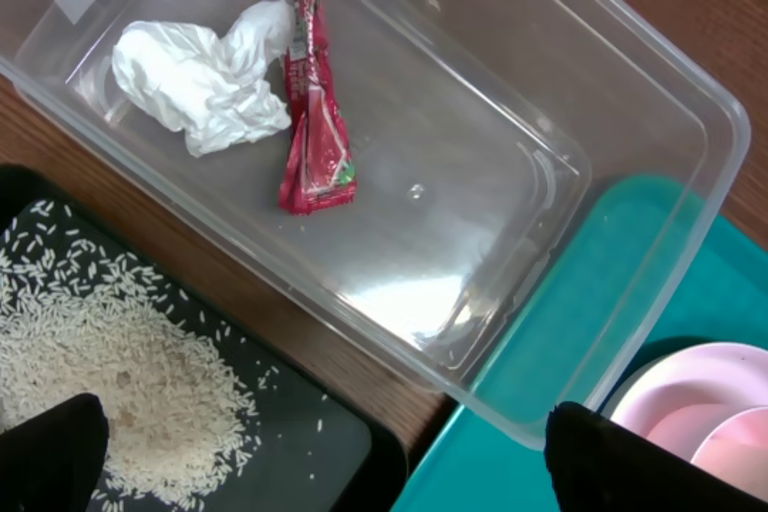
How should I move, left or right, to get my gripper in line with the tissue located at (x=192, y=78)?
Left.
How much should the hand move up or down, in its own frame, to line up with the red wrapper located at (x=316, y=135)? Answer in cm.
Up by 2.1 centimetres.
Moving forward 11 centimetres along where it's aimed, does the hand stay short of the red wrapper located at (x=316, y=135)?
Yes.
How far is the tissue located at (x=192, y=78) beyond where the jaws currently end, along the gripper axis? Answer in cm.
16.4 centimetres.
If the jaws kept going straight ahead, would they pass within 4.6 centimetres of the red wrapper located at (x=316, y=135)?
Yes.
